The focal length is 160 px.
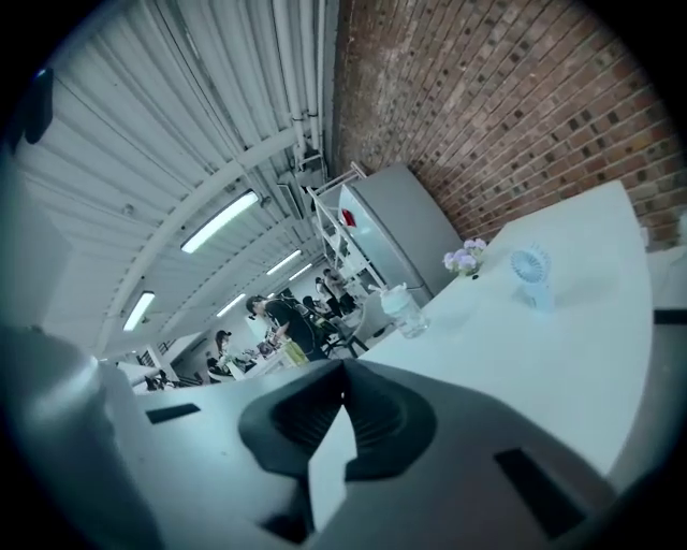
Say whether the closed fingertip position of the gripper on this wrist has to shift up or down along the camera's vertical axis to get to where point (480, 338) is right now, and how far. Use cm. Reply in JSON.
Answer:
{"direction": "down", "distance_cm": 7.7}

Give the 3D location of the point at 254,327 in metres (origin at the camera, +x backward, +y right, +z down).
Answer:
(-4.369, -2.658, 1.463)

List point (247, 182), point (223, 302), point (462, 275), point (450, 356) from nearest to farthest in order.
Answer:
point (450, 356)
point (462, 275)
point (247, 182)
point (223, 302)

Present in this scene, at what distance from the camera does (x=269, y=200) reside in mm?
2087

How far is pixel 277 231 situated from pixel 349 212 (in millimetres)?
2938

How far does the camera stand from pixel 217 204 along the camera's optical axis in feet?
6.246

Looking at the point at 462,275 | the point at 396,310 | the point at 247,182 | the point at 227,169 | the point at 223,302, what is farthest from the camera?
the point at 223,302

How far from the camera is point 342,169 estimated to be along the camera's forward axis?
2.055 metres

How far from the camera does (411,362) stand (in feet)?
1.214

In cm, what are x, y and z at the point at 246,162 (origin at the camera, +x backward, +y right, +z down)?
(-150.9, -115.9, -136.8)

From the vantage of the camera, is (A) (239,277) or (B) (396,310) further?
(A) (239,277)

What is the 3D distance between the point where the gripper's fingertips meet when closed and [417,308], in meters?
0.417

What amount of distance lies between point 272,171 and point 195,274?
273.4cm

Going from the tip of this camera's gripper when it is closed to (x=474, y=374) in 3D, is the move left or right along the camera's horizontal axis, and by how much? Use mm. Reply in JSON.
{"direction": "right", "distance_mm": 240}

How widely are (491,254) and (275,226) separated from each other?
391.0cm

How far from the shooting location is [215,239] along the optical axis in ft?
8.121

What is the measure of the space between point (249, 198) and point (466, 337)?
238.6 centimetres

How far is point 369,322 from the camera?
4.190 feet

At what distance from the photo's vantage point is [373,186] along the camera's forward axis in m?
1.043

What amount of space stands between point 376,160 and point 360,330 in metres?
1.632

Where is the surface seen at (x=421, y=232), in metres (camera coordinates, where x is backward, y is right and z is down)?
(-1.046, 0.539, -0.318)

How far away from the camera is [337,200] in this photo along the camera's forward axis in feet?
5.896

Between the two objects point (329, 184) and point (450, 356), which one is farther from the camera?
point (329, 184)

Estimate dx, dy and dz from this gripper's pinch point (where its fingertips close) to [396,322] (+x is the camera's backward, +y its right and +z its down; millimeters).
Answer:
(-369, 168, 85)

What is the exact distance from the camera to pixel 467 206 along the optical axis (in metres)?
0.930

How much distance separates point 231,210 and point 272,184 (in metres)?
0.967

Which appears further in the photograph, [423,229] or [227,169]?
[227,169]
